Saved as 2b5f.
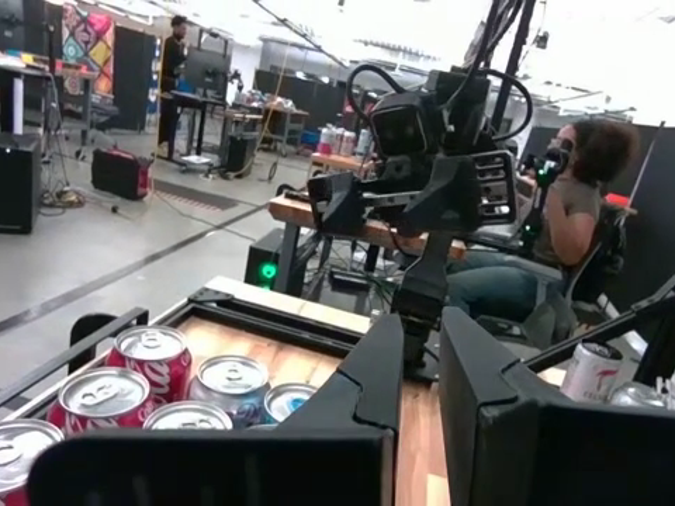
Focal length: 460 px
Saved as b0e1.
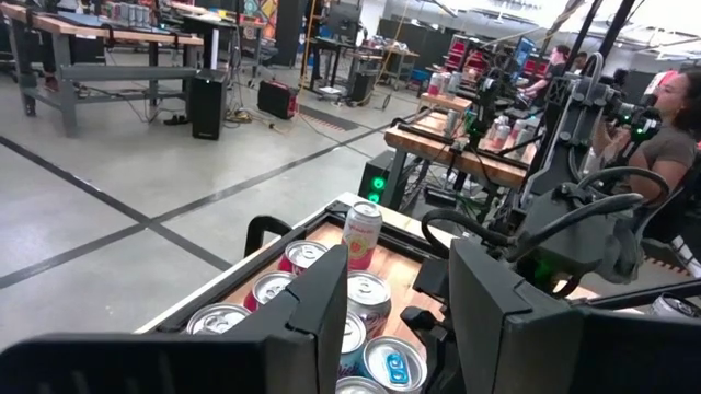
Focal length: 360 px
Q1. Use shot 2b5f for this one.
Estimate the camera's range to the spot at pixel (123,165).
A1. 4.41 metres.

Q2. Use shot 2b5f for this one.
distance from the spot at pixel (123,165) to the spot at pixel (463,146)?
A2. 4.58 metres.

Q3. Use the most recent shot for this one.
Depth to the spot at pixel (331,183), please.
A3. 3.21 metres.

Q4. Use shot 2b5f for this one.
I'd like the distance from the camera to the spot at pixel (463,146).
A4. 0.44 metres.

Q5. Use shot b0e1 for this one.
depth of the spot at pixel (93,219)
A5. 2.03 metres.

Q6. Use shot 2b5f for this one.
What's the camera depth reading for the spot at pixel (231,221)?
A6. 4.46 metres.

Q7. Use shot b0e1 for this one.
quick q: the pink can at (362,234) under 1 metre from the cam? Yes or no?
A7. Yes.

